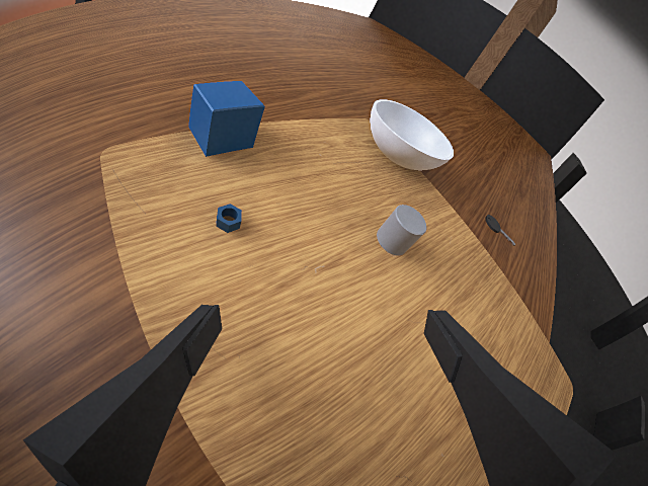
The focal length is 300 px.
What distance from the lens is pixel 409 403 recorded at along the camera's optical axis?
164 mm

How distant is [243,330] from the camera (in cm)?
15.5

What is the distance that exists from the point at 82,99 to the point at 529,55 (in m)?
1.373

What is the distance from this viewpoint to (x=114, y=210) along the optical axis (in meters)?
0.162

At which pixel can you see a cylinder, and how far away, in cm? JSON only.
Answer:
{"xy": [401, 230], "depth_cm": 21.3}

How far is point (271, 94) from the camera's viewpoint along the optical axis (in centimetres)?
31.9

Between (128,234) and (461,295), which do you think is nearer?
(128,234)

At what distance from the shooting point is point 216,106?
18.9cm

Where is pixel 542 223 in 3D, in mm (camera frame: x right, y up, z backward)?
(395, 36, -438)

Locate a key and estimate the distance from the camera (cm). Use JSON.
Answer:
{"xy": [496, 227], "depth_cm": 33.6}

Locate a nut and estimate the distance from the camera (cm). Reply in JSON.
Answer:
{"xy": [230, 213], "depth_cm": 19.3}

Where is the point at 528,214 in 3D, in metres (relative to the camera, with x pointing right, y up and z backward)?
(0.349, 0.049, -0.426)

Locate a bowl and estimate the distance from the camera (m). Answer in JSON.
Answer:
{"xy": [412, 133], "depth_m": 0.350}

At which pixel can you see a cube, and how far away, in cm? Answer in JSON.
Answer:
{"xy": [224, 116], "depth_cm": 19.6}

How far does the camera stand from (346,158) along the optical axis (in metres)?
0.288

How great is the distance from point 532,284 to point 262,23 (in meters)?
0.676

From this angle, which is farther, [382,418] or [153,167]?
[153,167]

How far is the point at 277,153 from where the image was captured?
9.96 inches

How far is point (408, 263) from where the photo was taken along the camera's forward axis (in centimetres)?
23.4

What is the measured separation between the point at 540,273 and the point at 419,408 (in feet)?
0.962

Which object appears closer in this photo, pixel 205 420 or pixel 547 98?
pixel 205 420

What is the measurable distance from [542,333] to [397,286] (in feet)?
0.662
